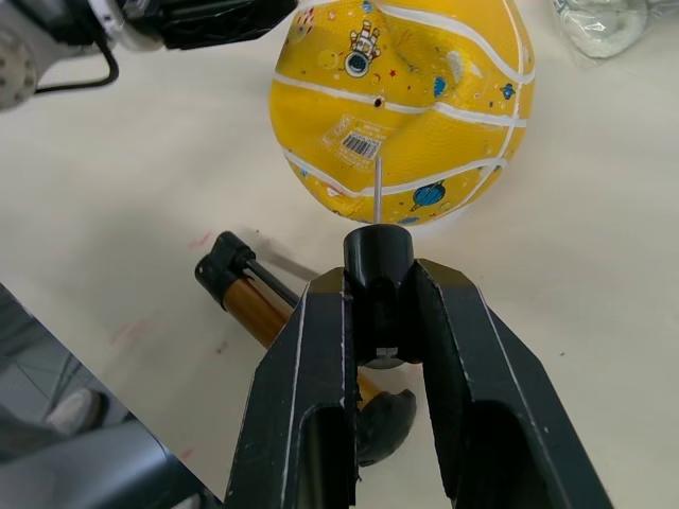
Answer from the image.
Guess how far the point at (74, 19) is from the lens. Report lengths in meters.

0.240 m

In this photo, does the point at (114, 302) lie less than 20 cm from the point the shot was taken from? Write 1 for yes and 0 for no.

0

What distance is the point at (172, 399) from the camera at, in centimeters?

28.7 cm

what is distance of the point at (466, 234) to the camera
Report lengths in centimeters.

30.0 cm

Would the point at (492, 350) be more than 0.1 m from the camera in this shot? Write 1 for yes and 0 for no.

0

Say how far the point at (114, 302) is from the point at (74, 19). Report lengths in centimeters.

21.0 cm

